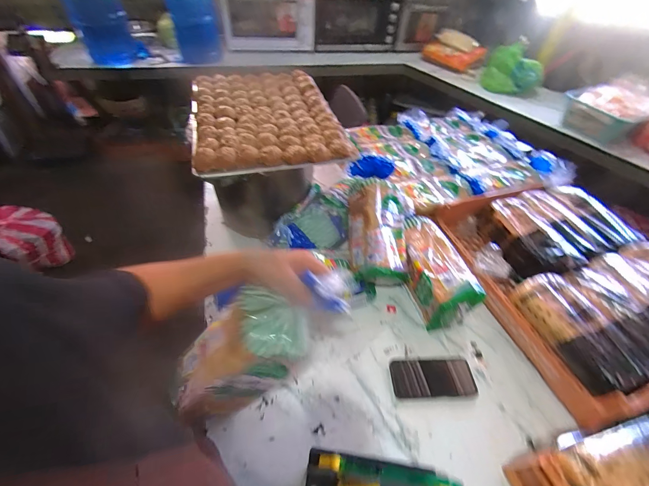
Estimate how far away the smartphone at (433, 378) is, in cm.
60.9
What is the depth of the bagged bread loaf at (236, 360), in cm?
47.0
